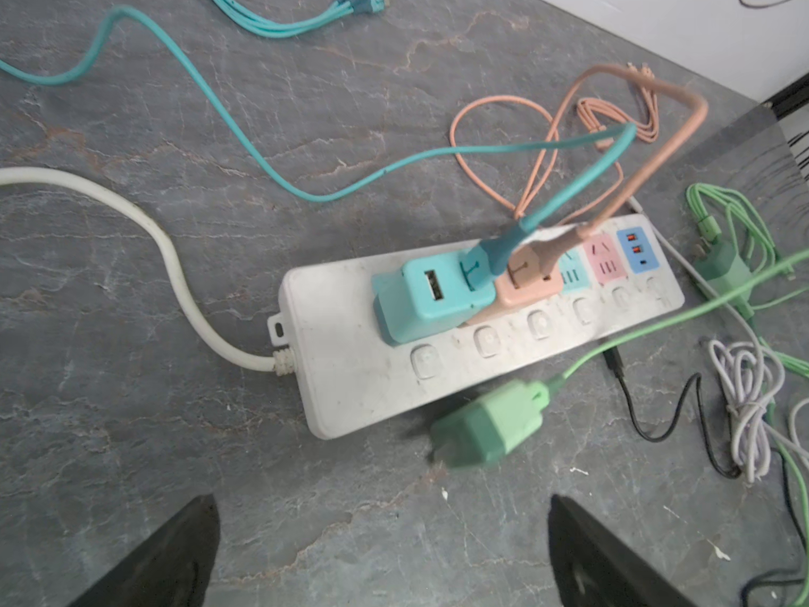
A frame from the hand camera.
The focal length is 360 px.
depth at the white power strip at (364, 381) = 17.2 centimeters.
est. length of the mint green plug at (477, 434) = 7.4 centimeters.
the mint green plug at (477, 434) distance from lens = 17.6 centimeters.
